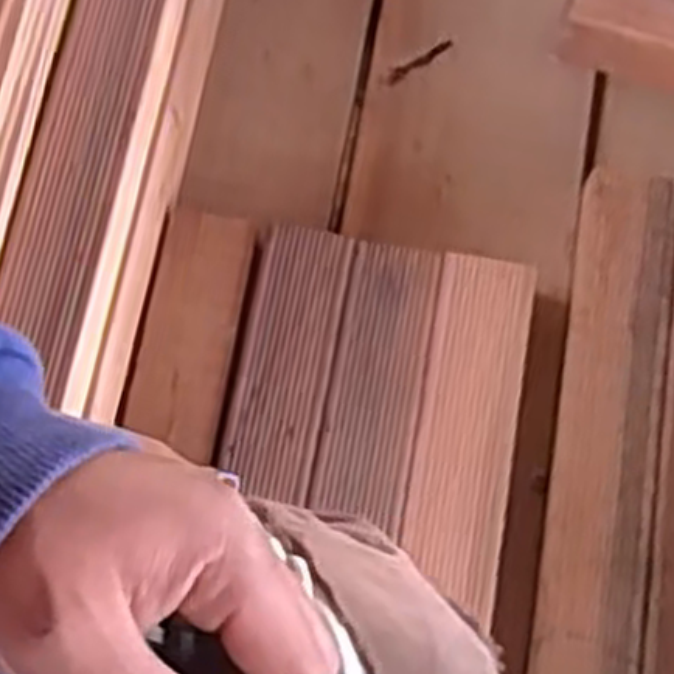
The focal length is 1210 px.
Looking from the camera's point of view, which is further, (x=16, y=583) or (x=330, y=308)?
(x=330, y=308)

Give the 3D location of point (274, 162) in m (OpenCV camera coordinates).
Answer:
(-0.053, -0.143, 1.008)

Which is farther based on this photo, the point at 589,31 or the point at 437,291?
the point at 437,291

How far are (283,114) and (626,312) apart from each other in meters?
0.325

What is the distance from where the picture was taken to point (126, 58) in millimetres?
873

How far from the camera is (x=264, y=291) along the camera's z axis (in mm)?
969

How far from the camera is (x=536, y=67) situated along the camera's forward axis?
1123 millimetres

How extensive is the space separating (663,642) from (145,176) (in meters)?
0.501

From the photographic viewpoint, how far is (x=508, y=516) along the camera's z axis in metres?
0.928

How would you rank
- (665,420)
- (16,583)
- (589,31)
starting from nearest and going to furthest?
1. (16,583)
2. (589,31)
3. (665,420)

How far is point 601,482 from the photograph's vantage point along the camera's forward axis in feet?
3.059

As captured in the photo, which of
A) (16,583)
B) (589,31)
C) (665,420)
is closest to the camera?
(16,583)

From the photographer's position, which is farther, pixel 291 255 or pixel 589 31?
pixel 291 255

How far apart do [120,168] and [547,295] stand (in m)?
0.365

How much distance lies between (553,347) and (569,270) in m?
0.073

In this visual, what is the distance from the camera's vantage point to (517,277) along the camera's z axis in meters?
0.966

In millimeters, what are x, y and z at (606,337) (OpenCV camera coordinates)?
(204, 2, 967)

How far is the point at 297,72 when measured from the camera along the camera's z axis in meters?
1.072

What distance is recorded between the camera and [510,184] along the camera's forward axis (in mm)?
1042

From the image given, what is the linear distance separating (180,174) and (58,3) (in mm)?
165

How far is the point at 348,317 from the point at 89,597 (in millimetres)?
696

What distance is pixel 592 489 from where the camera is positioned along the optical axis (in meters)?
0.931

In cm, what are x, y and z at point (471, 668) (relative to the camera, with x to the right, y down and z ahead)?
(4.4, 11.1, 40.9)
